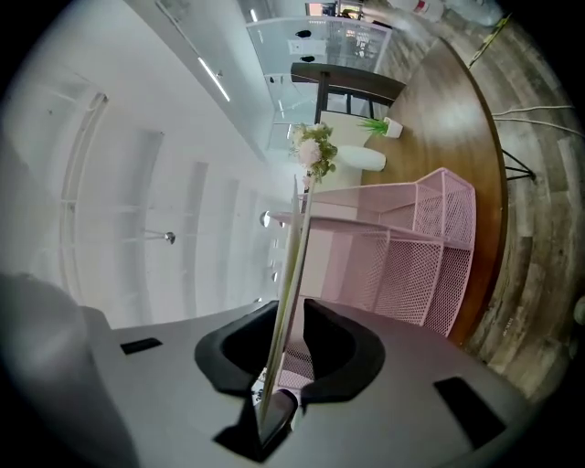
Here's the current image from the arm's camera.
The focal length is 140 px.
> Say the depth of the spot at pixel (294, 140).
1.4 ft.
> So how far away from us is the spot at pixel (299, 142) in this picture?
1.3 ft.
> how far away is the spot at pixel (271, 109) from the spot at pixel (299, 118)
2.7 ft.
> Range to the spot at pixel (318, 147)?
1.1 ft.
> Find out if the spot at pixel (211, 132) is farther than 10 ft from the camera
No.
> Estimate how far from the lens the spot at pixel (299, 118) is.
10.4 ft.
> Estimate the distance from the camera to the spot at pixel (205, 136).
6.0 ft.
> How far is the spot at pixel (271, 109) from me, looking through this camera?
10.1 ft.
